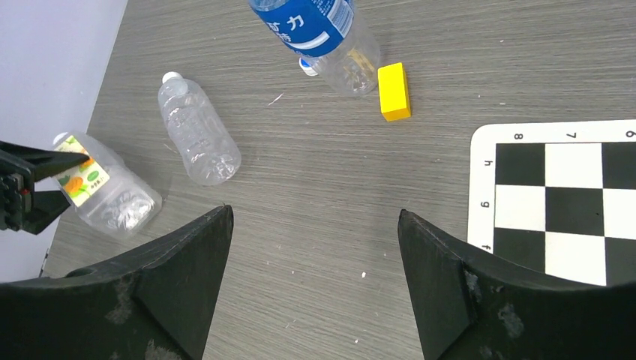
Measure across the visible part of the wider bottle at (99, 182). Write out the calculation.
True size ~ 8.6 cm
Edges: (75, 208), (121, 159)
Size in pixels = sqrt((121 - 75)**2 + (208 - 159)**2) = 67 px
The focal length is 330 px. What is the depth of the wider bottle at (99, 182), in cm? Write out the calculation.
Distance = focal length * true size / size in pixels = 330 * 8.6 / 67 = 42.4 cm
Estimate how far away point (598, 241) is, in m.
0.24
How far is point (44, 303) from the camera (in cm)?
5.0
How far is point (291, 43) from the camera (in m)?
0.26
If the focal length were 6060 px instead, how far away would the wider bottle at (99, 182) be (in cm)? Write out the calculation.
Distance = focal length * true size / size in pixels = 6060 * 8.6 / 67 = 777.9 cm
